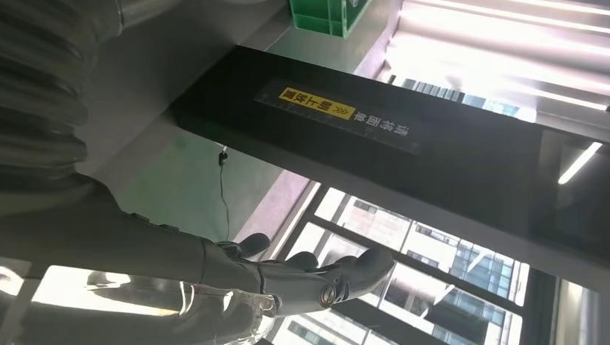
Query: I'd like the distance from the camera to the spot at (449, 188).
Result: 25.5 centimetres.
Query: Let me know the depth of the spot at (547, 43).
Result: 230.1 centimetres.
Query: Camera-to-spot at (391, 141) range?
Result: 29.0 centimetres.
